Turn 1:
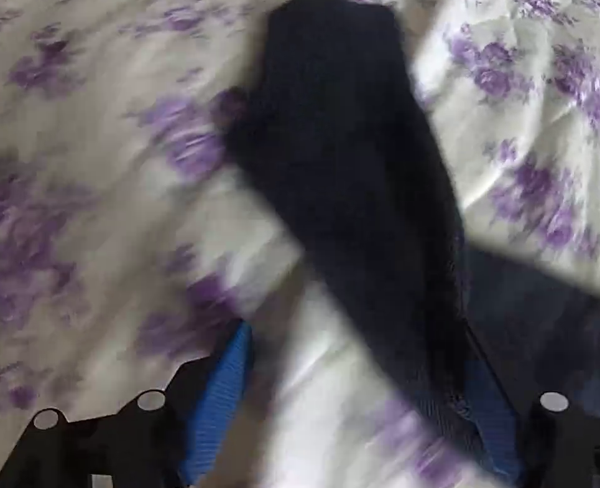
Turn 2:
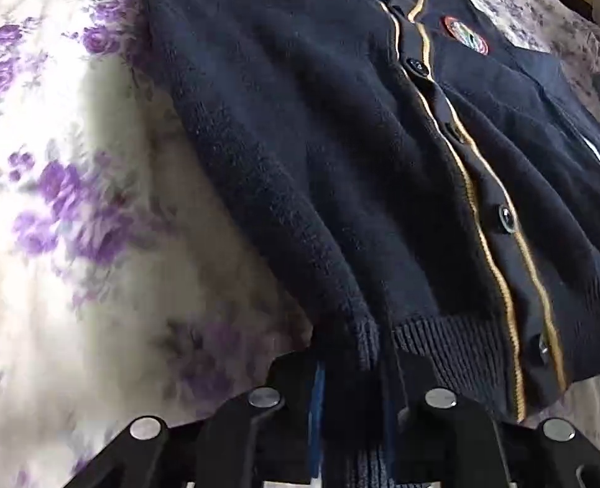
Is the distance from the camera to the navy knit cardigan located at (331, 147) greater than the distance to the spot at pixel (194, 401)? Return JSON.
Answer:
{"value": true}
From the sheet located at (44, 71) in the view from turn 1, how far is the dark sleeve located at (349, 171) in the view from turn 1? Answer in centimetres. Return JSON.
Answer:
{"value_cm": 15.0}
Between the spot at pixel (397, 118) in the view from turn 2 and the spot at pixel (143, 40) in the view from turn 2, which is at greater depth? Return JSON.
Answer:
{"value": "spot at pixel (397, 118) in the view from turn 2"}
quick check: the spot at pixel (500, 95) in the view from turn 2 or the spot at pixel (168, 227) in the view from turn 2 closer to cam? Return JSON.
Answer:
{"value": "spot at pixel (168, 227) in the view from turn 2"}
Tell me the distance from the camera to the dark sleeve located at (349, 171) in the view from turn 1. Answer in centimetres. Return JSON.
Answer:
{"value_cm": 12.5}
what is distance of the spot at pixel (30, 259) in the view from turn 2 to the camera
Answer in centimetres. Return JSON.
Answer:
{"value_cm": 9.6}
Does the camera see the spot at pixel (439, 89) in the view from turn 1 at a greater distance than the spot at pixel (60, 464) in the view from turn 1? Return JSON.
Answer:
{"value": true}
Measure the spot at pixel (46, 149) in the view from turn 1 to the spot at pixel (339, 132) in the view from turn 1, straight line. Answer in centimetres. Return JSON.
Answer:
{"value_cm": 11.8}
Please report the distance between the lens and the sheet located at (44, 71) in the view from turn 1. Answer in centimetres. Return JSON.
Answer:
{"value_cm": 13.7}
